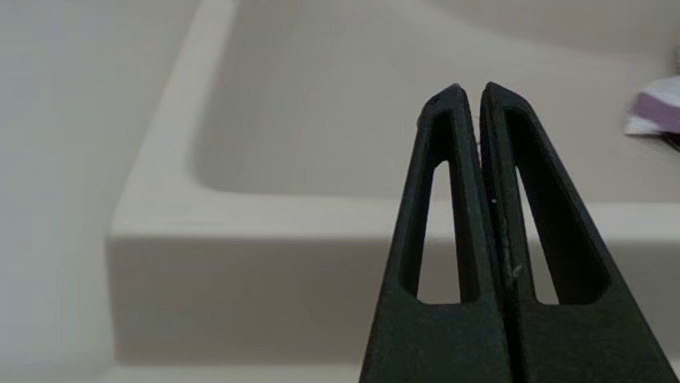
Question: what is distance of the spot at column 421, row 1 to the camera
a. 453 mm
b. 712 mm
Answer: a

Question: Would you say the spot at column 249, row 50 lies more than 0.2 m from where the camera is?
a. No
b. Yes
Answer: b

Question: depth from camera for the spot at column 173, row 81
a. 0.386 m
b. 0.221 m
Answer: b

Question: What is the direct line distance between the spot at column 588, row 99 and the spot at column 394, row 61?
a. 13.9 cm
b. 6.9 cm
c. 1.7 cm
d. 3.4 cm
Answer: a

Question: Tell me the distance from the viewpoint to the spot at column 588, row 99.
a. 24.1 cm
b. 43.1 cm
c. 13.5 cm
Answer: b

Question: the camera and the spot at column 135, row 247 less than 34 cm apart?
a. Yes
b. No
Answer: a

